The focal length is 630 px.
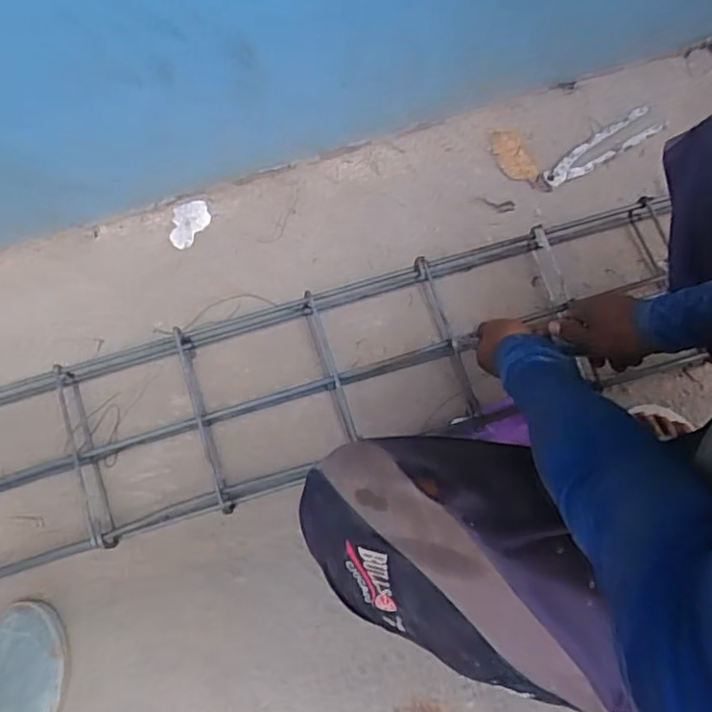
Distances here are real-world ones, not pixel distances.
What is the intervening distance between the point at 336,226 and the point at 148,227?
0.282m

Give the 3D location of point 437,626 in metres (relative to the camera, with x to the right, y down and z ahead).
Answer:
(0.061, 0.202, 0.469)

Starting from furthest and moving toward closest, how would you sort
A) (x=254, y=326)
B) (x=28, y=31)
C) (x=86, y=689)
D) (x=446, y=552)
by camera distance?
(x=254, y=326)
(x=86, y=689)
(x=28, y=31)
(x=446, y=552)

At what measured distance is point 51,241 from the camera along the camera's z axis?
3.006ft

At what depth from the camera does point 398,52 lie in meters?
0.838

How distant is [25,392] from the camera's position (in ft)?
2.818

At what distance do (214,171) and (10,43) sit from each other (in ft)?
1.027

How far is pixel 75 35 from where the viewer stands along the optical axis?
67.0 cm

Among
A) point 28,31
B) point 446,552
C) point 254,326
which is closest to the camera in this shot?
point 446,552

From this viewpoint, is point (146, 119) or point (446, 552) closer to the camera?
point (446, 552)

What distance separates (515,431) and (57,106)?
70.6cm

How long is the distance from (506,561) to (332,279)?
0.558m

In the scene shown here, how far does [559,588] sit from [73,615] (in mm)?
633

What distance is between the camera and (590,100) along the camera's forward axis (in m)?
0.987

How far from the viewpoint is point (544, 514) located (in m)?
0.470

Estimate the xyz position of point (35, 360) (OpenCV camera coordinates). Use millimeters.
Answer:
(-455, 6, 889)

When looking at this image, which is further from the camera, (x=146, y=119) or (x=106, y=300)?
(x=106, y=300)

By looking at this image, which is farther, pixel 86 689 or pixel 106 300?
pixel 106 300

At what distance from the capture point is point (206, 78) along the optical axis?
77.4 centimetres

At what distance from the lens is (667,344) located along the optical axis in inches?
23.32

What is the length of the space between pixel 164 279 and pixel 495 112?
570mm

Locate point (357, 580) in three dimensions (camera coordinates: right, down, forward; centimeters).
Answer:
(0.1, 17.2, 48.1)

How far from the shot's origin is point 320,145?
94.5cm
